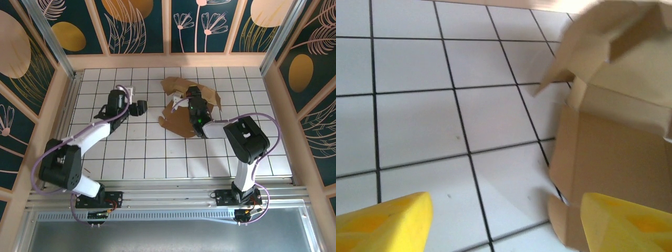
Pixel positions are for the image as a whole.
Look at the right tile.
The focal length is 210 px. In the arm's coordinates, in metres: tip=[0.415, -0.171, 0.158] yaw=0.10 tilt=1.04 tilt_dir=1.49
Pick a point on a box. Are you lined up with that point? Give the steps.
Box: pixel (614, 136)
Spot straight below the gripper: (464, 231)
Error right in the image ≈ 0.216 m
Error up in the image ≈ 0.135 m
Image right, in the arm's axes = (cos(yaw), sin(yaw)) = (cos(0.10), sin(0.10)) = (0.995, 0.100)
Image up, in the arm's axes = (-sin(yaw), cos(yaw)) = (-0.100, 0.995)
Move = error right × image right + error up × image up = 0.216 × (0.995, 0.100) + 0.135 × (-0.100, 0.995) = (0.201, 0.156) m
Target = tip + move = (0.415, -0.171) + (0.201, 0.156) = (0.616, -0.015) m
Length of the move = √(0.201² + 0.156²) = 0.254 m
Lined up (within 0.02 m)? 0.254 ≥ 0.02, so no
